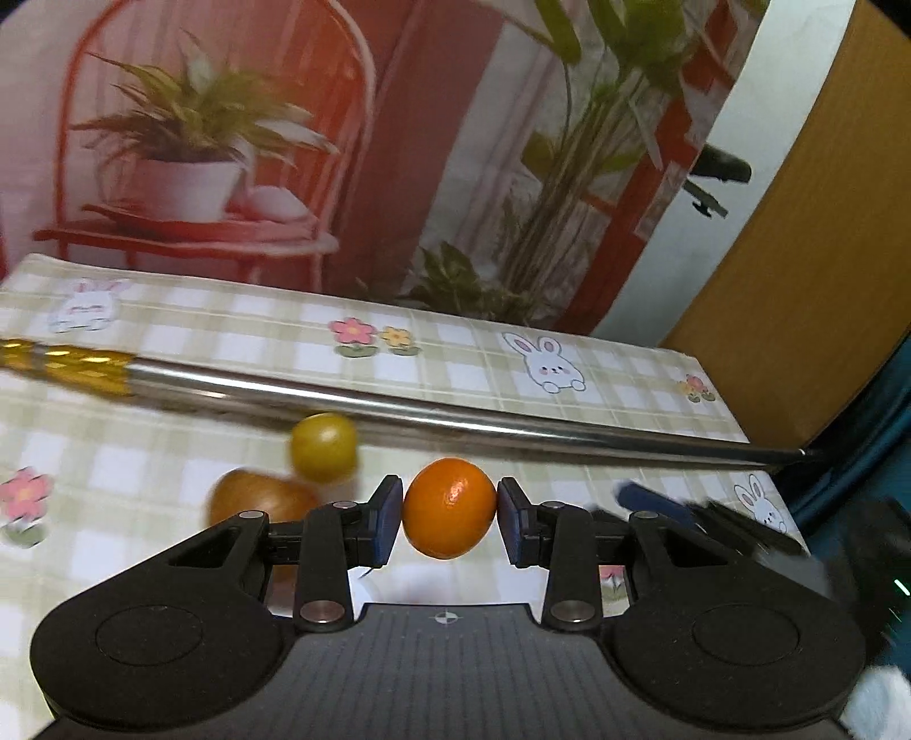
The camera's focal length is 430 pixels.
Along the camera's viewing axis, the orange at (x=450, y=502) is 5.2 inches out.
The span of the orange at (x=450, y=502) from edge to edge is 1.2 inches.
